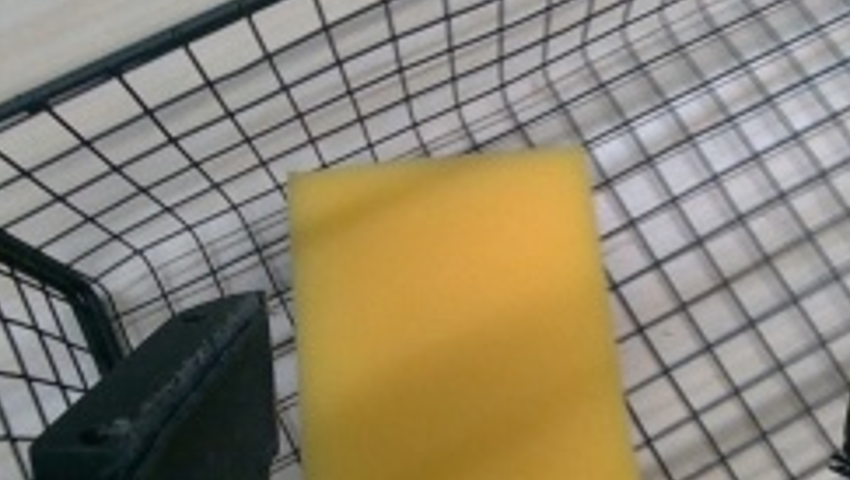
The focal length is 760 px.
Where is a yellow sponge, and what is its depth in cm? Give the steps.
Pixel: (463, 404)
Edge pixels: (301, 433), (619, 387)
Span in the image = sqrt((619 - 301)**2 + (433 - 387)**2) = 321 px
True span ~ 6.5 cm
Depth = focal length * true span / span in the image = 760 * 6.5 / 321 = 15.4 cm
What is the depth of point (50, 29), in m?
0.222
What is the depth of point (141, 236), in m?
0.204
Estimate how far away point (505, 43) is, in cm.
21.8
